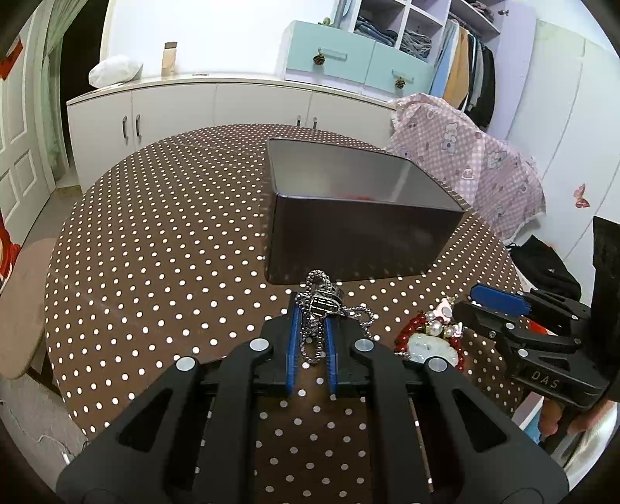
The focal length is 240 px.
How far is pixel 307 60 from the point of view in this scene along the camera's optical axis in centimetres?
79.5

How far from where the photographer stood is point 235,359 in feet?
0.23

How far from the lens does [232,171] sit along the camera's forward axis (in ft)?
0.85

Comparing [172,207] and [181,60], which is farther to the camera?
[181,60]

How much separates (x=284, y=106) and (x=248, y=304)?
904mm

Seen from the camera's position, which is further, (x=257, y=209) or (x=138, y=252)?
(x=257, y=209)

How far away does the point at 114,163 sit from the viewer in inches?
29.96

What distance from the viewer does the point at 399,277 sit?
0.18m

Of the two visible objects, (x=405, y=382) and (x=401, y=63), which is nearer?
(x=405, y=382)

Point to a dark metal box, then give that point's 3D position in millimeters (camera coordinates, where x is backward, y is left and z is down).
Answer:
(360, 229), at (-137, -28, -6)

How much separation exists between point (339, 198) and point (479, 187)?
2.868 feet

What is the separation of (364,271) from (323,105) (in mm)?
905

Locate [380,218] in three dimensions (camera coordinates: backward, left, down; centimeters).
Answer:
(-13.5, -4.0, -1.2)

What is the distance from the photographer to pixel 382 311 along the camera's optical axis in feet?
0.51

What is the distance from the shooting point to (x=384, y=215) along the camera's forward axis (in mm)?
134

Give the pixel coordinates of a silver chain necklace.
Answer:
(321,303)

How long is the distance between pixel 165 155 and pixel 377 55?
1036mm

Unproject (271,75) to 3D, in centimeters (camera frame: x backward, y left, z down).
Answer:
(-106.6, 22.0, -89.4)

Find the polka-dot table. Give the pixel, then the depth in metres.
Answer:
[162, 247], 0.153 metres

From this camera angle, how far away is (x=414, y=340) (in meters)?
0.13
